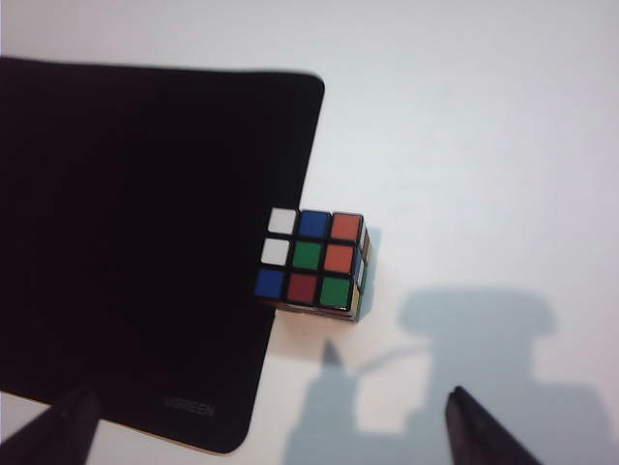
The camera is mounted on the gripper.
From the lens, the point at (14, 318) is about 345 mm away.
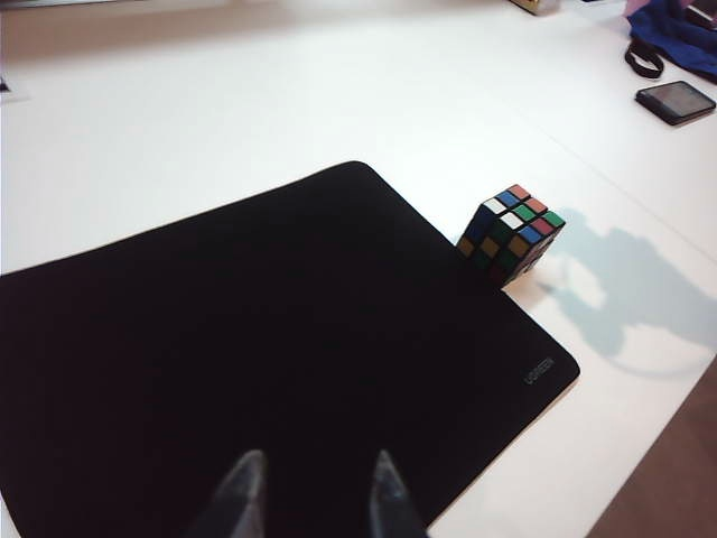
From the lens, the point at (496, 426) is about 358 mm away.
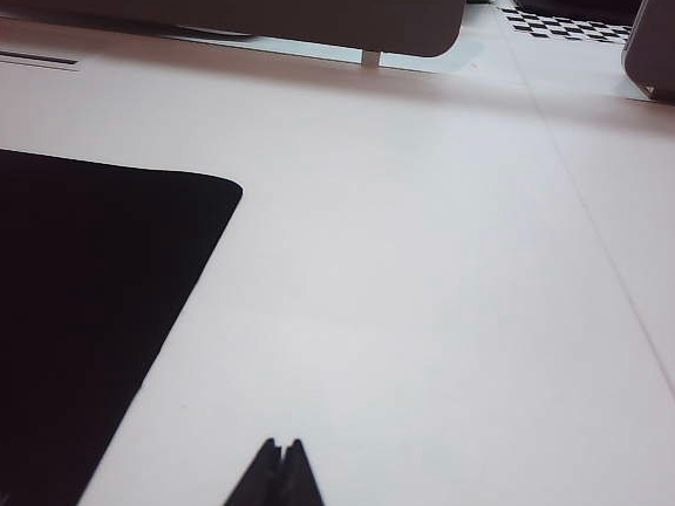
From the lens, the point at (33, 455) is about 216 mm away.
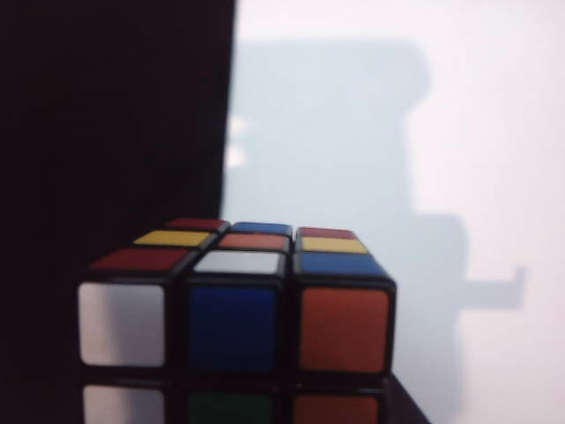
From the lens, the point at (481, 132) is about 162 mm away.
